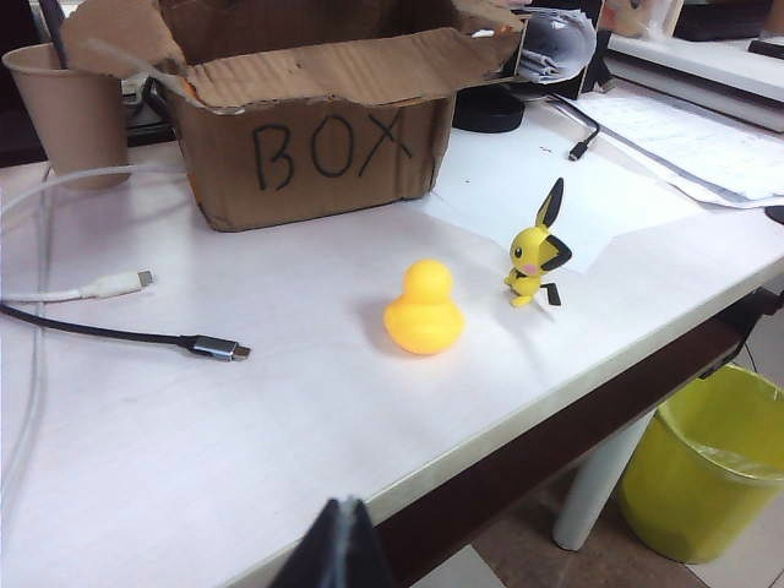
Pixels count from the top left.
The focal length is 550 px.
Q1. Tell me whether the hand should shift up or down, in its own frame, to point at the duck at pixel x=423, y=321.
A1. Go down.

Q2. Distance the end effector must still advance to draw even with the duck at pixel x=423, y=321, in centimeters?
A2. That'd be 18.7 centimeters.

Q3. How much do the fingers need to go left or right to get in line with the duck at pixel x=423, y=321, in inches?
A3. About 0.7 inches to the right.

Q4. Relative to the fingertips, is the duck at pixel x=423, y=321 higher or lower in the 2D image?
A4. In the 2D image, the duck at pixel x=423, y=321 appears higher than the fingertips.

